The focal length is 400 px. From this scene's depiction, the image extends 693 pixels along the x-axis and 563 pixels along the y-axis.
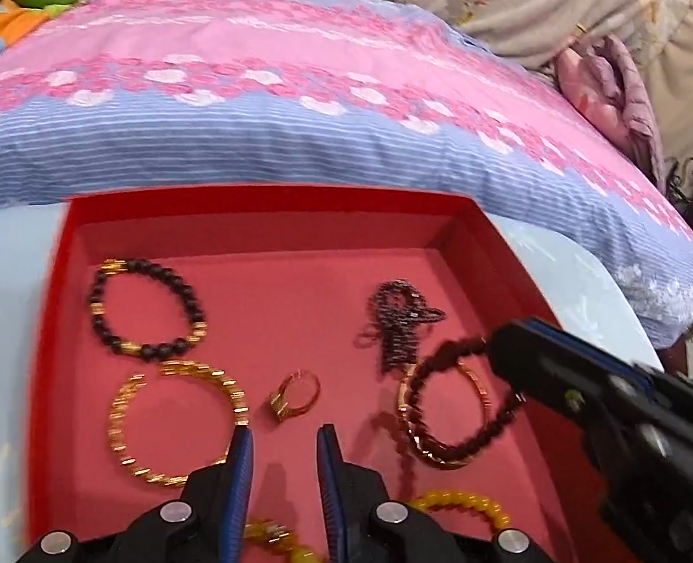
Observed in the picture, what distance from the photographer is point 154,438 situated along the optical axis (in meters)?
0.145

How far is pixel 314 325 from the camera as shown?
20.9 centimetres

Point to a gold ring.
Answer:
(293, 396)

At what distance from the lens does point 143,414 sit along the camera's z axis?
150 millimetres

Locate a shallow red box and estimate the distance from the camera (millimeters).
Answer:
(50, 364), 118 millimeters

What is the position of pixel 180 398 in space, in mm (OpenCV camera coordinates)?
(-73, 51, 161)

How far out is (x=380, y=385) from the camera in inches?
7.74

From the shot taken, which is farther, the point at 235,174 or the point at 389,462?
the point at 235,174

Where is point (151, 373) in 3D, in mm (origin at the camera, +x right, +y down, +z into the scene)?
(-89, 41, 164)

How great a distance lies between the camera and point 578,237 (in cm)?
42.4

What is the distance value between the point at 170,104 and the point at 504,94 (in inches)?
23.04

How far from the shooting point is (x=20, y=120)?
8.62 inches

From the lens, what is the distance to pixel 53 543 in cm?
5.0

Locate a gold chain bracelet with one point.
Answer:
[119, 423]

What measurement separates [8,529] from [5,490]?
0.69 inches

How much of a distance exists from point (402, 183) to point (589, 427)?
27.9 centimetres

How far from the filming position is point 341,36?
56.0cm

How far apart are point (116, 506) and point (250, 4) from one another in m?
0.794

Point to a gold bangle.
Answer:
(439,463)

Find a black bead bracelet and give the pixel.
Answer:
(97, 314)

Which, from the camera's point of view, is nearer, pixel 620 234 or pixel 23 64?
pixel 23 64

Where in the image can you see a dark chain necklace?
(397,319)

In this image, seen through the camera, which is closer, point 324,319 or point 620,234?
point 324,319
